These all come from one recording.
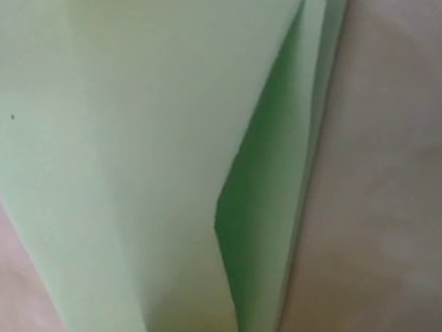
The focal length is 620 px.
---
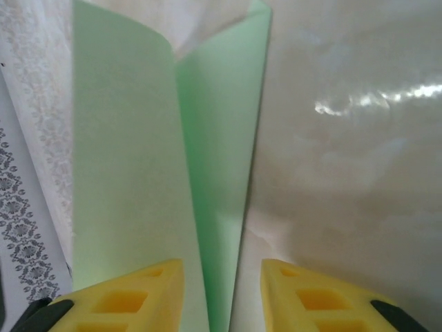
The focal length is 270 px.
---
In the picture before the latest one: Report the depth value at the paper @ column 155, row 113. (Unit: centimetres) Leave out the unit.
8
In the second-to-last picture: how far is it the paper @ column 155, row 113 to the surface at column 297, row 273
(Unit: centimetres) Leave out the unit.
3
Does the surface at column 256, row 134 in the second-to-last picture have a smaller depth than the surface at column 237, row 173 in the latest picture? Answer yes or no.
yes
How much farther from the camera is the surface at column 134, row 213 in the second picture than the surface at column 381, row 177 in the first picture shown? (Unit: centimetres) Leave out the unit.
2
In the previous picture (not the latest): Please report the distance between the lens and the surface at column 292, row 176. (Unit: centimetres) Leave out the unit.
7
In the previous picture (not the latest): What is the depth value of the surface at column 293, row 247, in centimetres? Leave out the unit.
7
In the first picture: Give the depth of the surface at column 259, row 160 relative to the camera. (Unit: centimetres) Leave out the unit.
7
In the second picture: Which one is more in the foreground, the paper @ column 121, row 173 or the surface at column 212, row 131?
paper @ column 121, row 173
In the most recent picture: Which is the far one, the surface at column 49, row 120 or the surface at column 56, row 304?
surface at column 49, row 120
